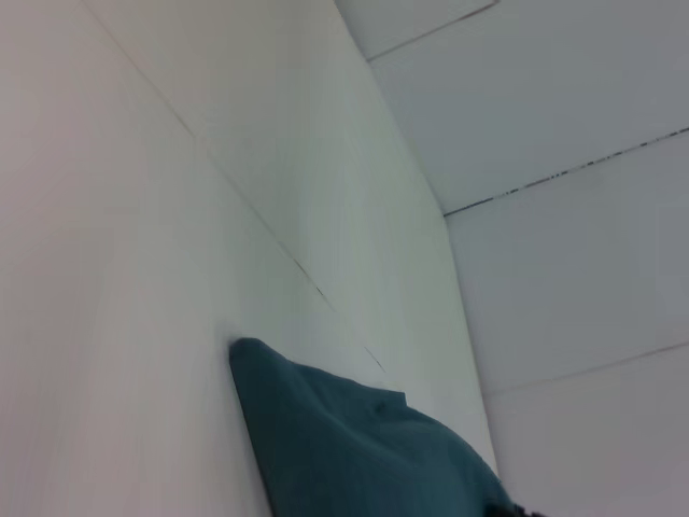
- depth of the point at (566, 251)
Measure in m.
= 1.068
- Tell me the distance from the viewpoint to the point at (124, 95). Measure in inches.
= 12.7
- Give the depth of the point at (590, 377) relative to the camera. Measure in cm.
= 93.8
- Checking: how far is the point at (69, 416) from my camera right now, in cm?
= 22.4
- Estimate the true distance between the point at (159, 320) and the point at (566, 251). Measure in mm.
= 900
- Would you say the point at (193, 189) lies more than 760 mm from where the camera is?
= No.
